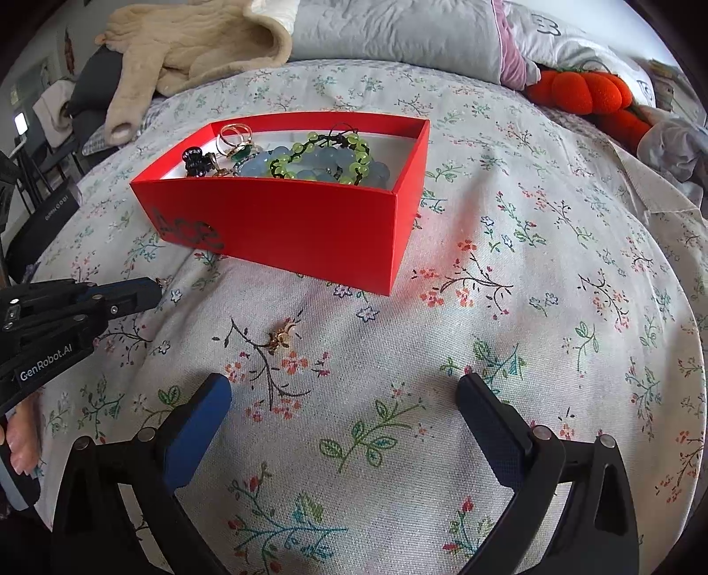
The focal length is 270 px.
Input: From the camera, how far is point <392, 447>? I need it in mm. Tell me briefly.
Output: The range from the camera to point <392, 447> is 89 mm.
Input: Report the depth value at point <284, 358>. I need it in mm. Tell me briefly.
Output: Looking through the camera, point <284, 358> is about 114 mm away.
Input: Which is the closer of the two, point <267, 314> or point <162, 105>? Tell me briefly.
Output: Of point <267, 314> and point <162, 105>, the lower depth value goes to point <267, 314>.
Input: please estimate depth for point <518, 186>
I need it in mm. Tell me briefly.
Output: The estimated depth of point <518, 186> from the camera is 185 mm.
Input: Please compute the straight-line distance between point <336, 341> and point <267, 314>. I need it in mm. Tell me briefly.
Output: A straight line from point <336, 341> to point <267, 314> would be 36 mm long.
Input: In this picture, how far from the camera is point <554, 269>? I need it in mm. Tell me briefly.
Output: The camera is separated from point <554, 269> by 136 mm.
